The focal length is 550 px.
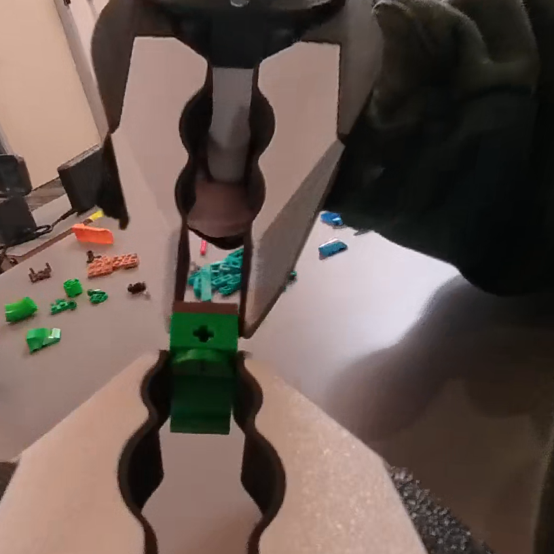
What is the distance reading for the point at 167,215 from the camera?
0.156 meters

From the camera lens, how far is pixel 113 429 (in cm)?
9.6

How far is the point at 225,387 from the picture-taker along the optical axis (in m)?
0.128

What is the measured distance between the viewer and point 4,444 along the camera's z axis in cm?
29.5

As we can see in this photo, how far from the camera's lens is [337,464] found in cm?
9.2

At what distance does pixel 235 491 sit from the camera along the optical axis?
0.234 meters

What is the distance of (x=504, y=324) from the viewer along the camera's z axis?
0.323 metres
